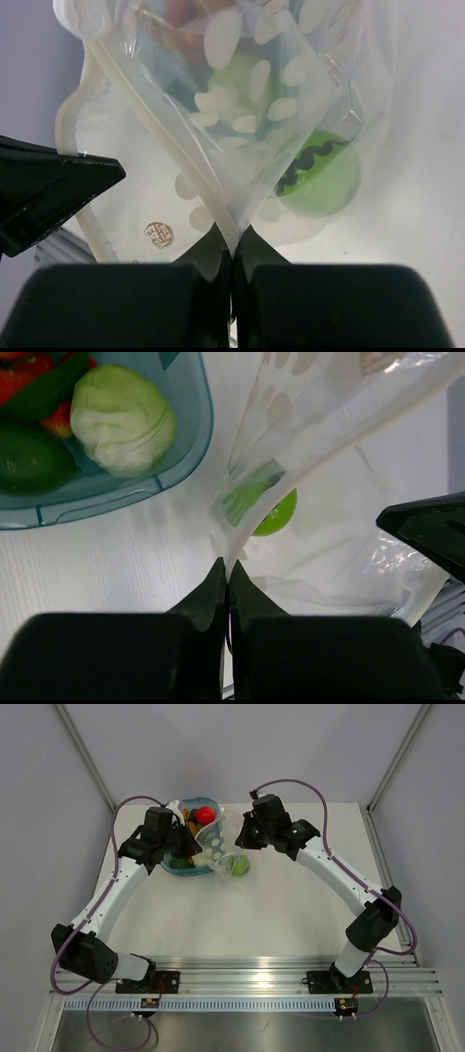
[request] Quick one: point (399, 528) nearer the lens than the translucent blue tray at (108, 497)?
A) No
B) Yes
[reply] B)
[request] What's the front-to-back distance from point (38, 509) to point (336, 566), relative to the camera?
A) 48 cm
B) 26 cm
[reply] B)
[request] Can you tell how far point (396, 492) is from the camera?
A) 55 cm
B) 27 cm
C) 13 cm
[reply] A)
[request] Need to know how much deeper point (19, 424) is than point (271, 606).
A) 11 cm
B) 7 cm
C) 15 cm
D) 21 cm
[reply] C)
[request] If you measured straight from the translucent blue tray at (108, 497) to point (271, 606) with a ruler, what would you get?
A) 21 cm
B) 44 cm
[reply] A)
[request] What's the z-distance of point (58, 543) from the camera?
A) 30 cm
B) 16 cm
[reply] A)
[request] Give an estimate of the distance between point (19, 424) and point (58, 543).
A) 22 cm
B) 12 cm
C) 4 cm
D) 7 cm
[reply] B)
